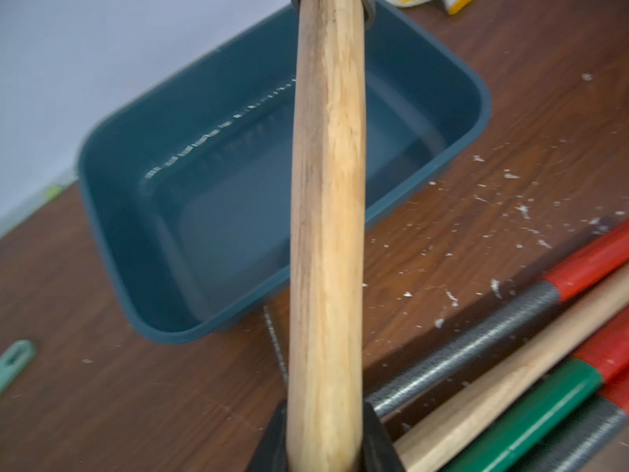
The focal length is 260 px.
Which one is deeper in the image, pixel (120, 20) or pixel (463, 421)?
That's pixel (120, 20).

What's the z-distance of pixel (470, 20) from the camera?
It's about 0.373 m away.

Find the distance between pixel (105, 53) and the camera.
Somewhere near 0.338 m.

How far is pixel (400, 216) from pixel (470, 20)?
Straight line: 0.295 m.

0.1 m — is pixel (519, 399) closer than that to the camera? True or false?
false

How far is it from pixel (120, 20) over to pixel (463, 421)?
I get 0.501 m.

